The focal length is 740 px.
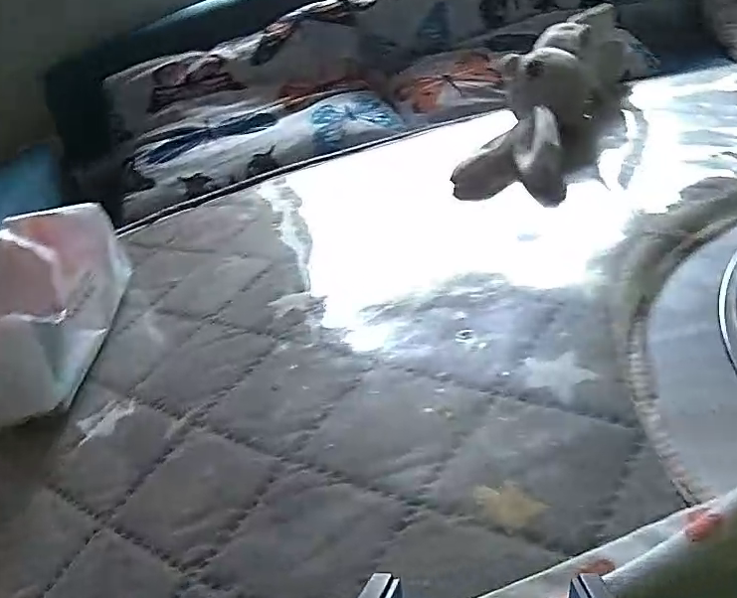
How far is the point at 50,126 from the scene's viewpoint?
1734 mm

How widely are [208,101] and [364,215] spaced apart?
1.261 m

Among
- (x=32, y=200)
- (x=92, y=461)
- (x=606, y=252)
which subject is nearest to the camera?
(x=92, y=461)

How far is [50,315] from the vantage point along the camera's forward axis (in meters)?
0.328

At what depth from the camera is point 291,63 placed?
155.4 cm

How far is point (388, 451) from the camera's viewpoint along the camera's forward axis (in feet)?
0.785

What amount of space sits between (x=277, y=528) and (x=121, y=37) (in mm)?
1659

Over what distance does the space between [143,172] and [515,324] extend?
4.366 feet

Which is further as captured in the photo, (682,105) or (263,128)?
(263,128)

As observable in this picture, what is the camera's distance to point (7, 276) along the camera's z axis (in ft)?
1.061

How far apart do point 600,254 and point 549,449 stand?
0.120m

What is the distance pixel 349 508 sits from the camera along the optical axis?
0.223m

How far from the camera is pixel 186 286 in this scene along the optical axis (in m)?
0.392

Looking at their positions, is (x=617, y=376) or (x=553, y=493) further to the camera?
(x=617, y=376)

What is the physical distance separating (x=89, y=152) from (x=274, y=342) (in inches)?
59.17

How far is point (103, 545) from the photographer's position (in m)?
0.238

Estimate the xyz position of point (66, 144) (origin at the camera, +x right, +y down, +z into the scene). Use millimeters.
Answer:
(-720, -381, 1627)

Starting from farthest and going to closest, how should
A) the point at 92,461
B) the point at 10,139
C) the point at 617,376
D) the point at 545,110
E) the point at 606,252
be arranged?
the point at 10,139
the point at 545,110
the point at 606,252
the point at 92,461
the point at 617,376

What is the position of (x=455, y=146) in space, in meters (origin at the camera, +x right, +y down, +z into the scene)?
(0.052, -0.097, 0.459)

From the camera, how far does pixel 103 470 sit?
275 millimetres

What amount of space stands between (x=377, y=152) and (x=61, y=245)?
0.216 m

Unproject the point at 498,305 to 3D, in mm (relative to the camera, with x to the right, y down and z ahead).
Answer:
(52, 2, 296)

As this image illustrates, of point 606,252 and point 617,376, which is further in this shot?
point 606,252
